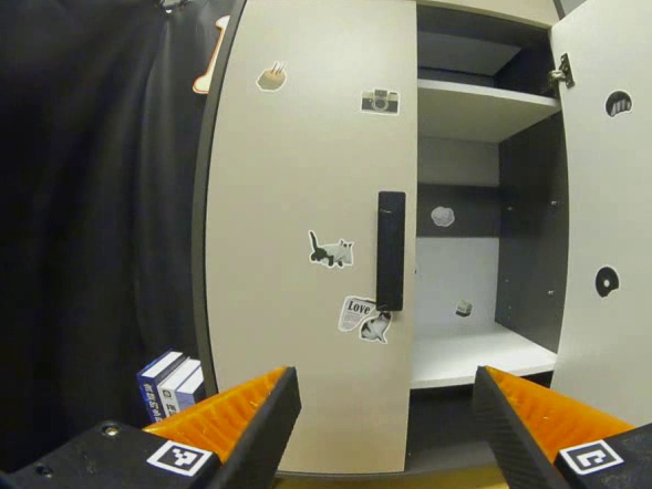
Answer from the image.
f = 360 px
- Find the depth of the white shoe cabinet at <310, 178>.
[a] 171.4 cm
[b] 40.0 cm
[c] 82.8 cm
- b
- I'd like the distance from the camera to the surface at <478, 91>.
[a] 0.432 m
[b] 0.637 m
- a
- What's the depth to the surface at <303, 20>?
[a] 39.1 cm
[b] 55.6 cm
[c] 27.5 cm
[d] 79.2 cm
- a
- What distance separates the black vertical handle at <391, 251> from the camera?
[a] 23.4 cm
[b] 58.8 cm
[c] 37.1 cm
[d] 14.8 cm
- c
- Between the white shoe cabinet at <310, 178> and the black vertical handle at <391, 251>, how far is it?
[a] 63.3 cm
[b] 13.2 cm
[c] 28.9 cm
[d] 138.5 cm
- b
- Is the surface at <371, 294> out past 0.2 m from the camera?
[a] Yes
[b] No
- a
